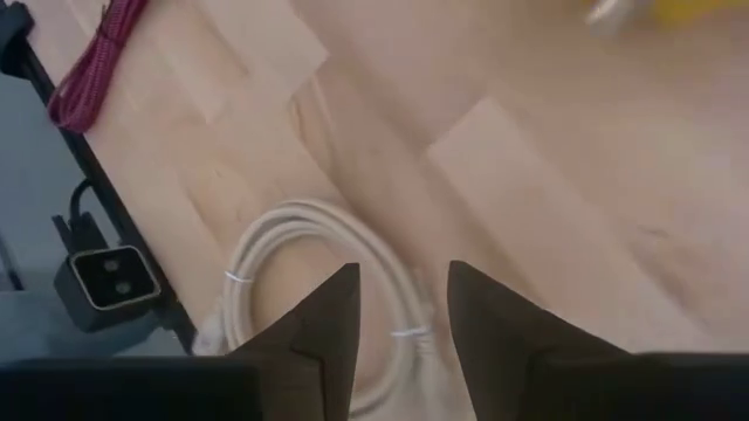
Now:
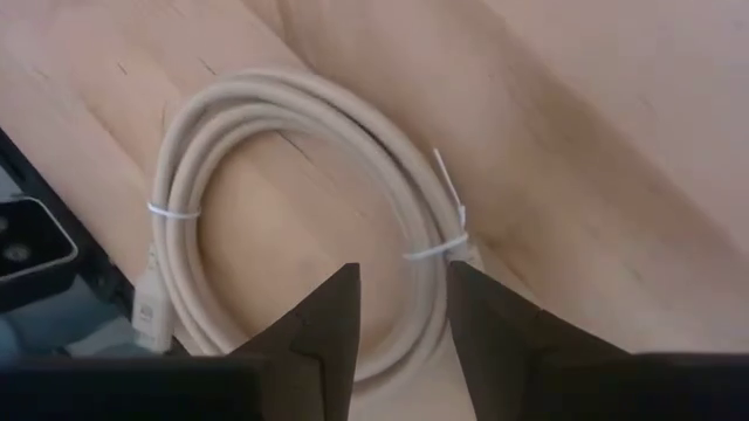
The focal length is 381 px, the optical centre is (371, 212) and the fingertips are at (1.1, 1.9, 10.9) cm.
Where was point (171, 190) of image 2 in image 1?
[241, 263]
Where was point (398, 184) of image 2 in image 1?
[387, 283]
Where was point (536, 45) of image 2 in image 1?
[482, 215]
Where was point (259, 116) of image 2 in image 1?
[308, 227]
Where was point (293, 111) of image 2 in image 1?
[332, 232]
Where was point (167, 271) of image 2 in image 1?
[227, 317]
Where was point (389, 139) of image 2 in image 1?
[384, 255]
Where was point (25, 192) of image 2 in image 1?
[126, 242]
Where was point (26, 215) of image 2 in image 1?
[129, 260]
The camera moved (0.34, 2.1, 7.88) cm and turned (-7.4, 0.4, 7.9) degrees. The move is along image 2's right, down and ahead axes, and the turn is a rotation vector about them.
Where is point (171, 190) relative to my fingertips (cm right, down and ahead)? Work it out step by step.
Same point in image 1: (241, 263)
Lens distortion: small
With the camera's turn undone = (241, 263) rotated by (7.4, -0.4, -7.9) degrees = (244, 231)
Disparity in x = 244 - 171 = 73 px
Pixels from centre = 244 - 371 = -127 px
Depth = (focal length × move right - pixels from centre × move ahead) / disparity = (381 × 0.34 - (-127) × 7.88) / 73 = (129.54 - (-1000.76)) / 73 = 1130.3 / 73 = 15.5 cm
Right of the camera = (x - centre x) × depth / focal length = (171 - 371) × 15.5 / 381 = -8.1 cm
Down from the camera = (y - centre y) × depth / focal length = (190 - 212) × 15.5 / 381 = -0.9 cm
Offset = (right, down, depth) - fingertips = (-8.1, -0.9, 15.5) - (1.1, 1.9, 10.9) = (-9.2, -2.8, 4.6) cm
If I closed now, would that point be between the fingertips? no
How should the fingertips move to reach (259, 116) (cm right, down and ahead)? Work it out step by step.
Same point in image 1: (308, 227)
Lens distortion: small
With the camera's turn undone = (308, 227) rotated by (7.4, -0.4, -7.9) degrees = (304, 187)
Disparity in y = 187 - 116 = 71 px
Pixels from centre = 187 - 212 = -25 px
Depth = (focal length × move down - pixels from centre × move ahead) / disparity = (381 × 2.1 - (-25) × 7.88) / 71 = (800.1 - (-197)) / 71 = 997.1 / 71 = 14.0 cm
Right of the camera = (x - centre x) × depth / focal length = (259 - 371) × 14.0 / 381 = -4.1 cm
Down from the camera = (y - centre y) × depth / focal length = (116 - 212) × 14.0 / 381 = -3.5 cm
Offset = (right, down, depth) - fingertips = (-4.1, -3.5, 14.0) - (1.1, 1.9, 10.9) = (-5.2, -5.4, 3.1) cm
If I closed now, would that point be between the fingertips? no
